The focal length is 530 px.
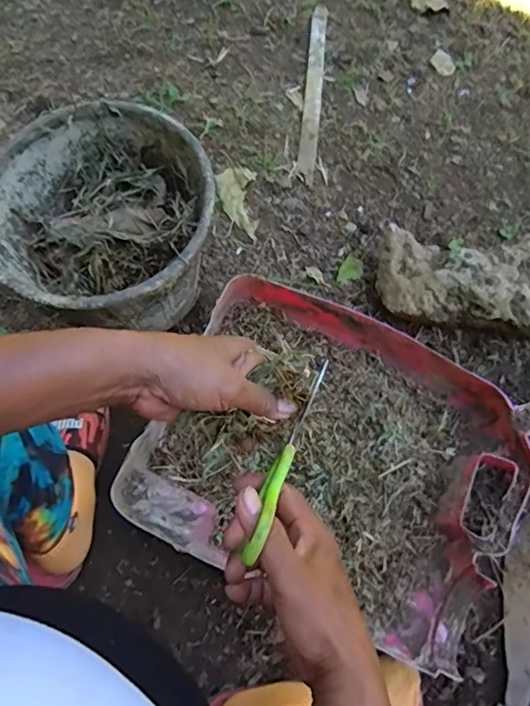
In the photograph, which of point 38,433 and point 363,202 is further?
point 363,202

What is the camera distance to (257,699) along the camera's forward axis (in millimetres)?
557

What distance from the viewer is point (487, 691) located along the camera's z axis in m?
0.600

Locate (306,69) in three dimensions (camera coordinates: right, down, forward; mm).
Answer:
(80, -537, 994)

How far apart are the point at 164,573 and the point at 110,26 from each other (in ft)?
3.322

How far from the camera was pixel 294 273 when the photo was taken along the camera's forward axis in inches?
31.81

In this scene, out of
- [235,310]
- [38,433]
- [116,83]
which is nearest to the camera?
[38,433]

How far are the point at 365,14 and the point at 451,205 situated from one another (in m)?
0.518

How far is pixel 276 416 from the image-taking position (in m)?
0.384

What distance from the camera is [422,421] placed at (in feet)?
2.277

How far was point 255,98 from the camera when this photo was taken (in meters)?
0.945

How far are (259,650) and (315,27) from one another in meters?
1.087

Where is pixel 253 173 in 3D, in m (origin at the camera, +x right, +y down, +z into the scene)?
(-0.020, -0.297, 0.868)

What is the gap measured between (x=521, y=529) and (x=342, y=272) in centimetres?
42.7

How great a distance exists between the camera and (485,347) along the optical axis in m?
0.768

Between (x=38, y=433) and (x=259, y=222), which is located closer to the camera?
(x=38, y=433)

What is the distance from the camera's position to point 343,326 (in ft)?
2.330

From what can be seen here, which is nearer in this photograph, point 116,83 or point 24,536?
point 24,536

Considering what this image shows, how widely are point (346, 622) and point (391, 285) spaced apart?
0.505 meters

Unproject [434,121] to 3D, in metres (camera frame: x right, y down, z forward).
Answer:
(0.315, -0.431, 0.976)

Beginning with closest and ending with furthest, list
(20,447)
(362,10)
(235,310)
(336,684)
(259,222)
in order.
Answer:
1. (336,684)
2. (20,447)
3. (235,310)
4. (259,222)
5. (362,10)

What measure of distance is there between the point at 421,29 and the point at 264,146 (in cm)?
48.9

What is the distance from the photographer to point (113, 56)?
0.988 m
